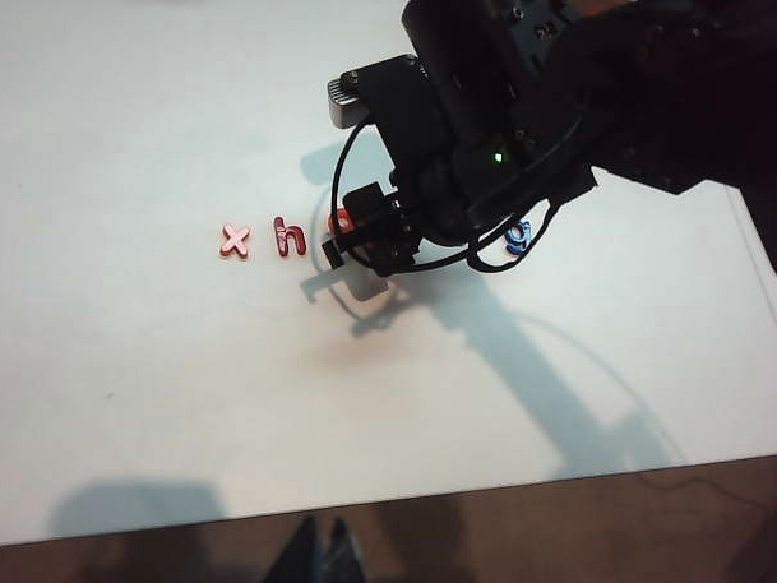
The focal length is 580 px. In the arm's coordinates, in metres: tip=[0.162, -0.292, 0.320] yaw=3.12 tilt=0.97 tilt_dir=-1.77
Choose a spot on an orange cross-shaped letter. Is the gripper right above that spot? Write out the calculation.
Orange cross-shaped letter: at (235, 239)
Spot straight below the gripper: (221, 576)
Offset right in the image ≈ -0.032 m (measured parallel to the ground, though from here the point appears right of the landing spot)
Offset up in the image ≈ 0.222 m
Image right, in the arm's axes = (cos(yaw), sin(yaw)) = (cos(3.12), sin(3.12)) = (-1.000, 0.022)
Image up, in the arm's axes = (-sin(yaw), cos(yaw)) = (-0.022, -1.000)
Move = offset right × image right + offset up × image up = -0.032 × (-1.000, 0.022) + 0.222 × (-0.022, -1.000) = (0.027, -0.223) m
Target = tip + move = (0.162, -0.292) + (0.027, -0.223) = (0.189, -0.515) m
Length of the move = √(0.027² + (-0.223)²) = 0.225 m
Lined up (within 0.02 m)? 0.225 ≥ 0.02, so no
